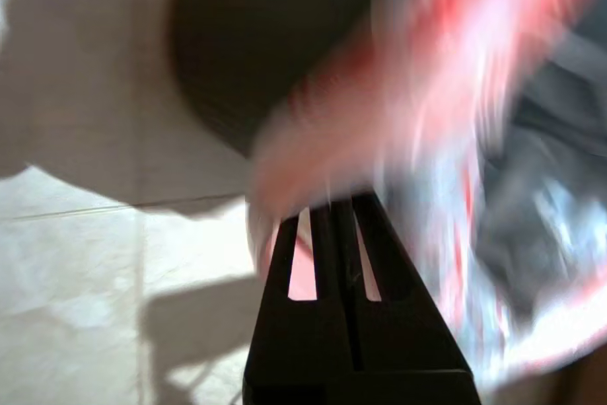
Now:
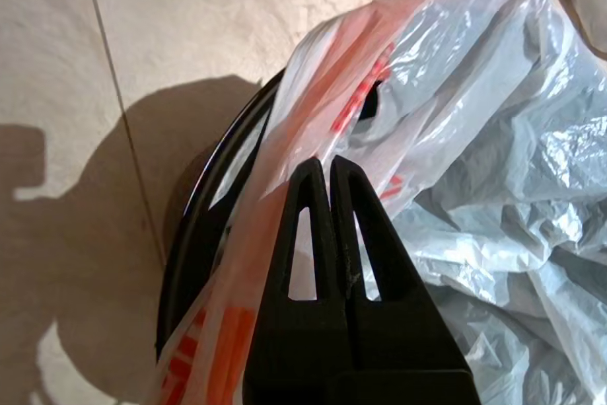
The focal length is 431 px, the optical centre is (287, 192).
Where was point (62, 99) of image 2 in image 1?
out of view
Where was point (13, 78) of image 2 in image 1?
out of view
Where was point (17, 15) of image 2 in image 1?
out of view
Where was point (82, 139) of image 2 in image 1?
out of view
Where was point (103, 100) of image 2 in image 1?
out of view
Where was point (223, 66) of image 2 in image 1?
out of view
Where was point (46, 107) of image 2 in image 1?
out of view
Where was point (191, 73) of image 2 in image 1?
out of view
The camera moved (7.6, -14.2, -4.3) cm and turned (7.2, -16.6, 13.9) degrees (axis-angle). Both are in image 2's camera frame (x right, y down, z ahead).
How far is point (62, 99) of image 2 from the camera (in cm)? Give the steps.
Same point in image 1: out of view, so can't triangulate
Estimated depth ≈ 36.6 cm
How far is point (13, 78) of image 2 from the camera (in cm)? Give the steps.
Same point in image 1: out of view, so can't triangulate
Estimated depth ≈ 35.3 cm
